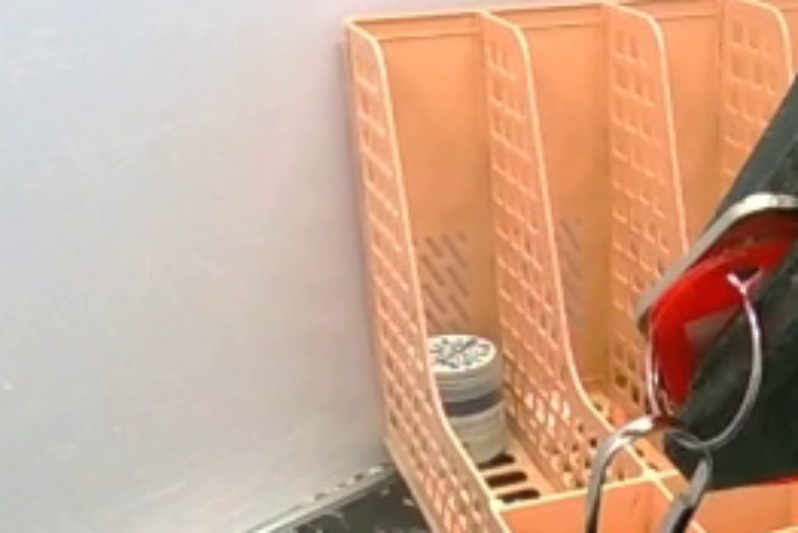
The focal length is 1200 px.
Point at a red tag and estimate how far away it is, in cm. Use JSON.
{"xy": [699, 303], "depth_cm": 11.7}
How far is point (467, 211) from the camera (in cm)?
75.2
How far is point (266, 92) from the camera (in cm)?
66.4
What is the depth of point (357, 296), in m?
0.754
